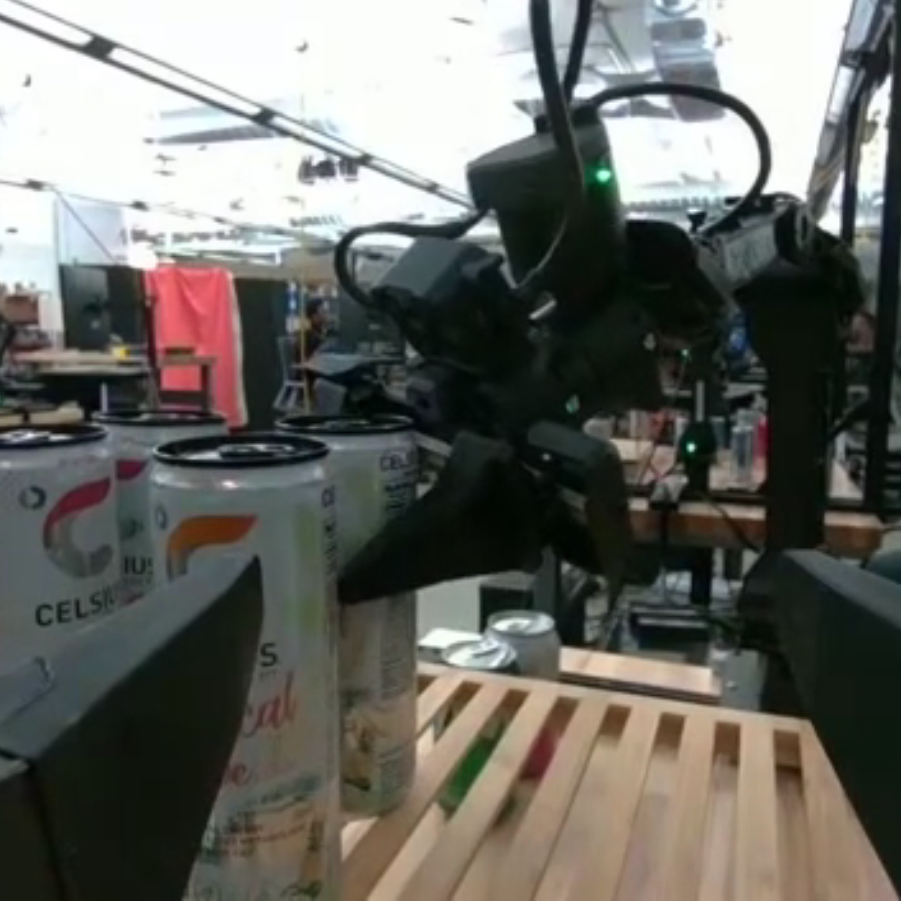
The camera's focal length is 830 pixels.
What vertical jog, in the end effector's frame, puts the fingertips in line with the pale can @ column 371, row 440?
Move the gripper 4.1 centimetres down.
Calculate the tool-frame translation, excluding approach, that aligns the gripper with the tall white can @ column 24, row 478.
Move 14.8 centimetres left and 4.4 centimetres down.
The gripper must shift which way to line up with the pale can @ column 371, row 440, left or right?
From what I can see, left.
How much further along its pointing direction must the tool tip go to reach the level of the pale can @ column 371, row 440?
Approx. 17.7 centimetres.
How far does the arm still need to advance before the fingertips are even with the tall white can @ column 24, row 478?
That'd be 14.8 centimetres.
